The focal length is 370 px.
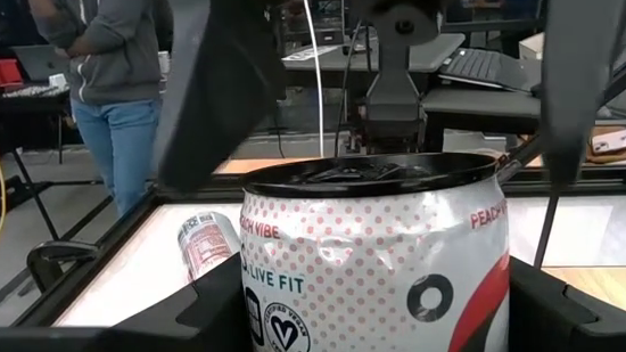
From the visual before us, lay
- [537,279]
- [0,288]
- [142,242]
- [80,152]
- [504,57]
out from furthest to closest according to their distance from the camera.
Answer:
[80,152] > [0,288] > [504,57] > [142,242] > [537,279]

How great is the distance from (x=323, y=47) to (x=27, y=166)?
3.08m

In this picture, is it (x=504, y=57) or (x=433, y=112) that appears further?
(x=504, y=57)

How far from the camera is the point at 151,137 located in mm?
1521

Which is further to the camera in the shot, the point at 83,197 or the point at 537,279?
the point at 83,197

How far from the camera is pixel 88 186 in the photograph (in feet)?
8.69

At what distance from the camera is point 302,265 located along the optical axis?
0.06 metres

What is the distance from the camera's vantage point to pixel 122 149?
148.4 cm

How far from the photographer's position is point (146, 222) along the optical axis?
0.53 m

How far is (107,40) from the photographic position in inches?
53.54

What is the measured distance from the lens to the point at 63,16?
1.29 metres

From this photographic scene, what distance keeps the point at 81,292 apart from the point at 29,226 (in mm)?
2267

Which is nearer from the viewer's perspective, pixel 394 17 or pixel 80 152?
pixel 394 17

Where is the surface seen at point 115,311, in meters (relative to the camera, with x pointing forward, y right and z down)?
(0.371, -0.199, 0.137)

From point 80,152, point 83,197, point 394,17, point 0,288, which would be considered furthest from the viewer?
point 80,152

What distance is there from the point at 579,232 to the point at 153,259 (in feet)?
1.72

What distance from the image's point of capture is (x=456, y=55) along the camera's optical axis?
1.06 meters

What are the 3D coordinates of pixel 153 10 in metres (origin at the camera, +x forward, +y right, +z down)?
(1.446, -0.612, -0.632)

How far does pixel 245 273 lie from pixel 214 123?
1.75 inches

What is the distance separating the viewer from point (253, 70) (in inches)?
4.23

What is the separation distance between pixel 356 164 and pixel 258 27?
54 millimetres

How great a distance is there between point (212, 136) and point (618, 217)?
56.4 cm

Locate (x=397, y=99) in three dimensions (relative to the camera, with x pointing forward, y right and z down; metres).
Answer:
(0.483, 0.111, -0.100)
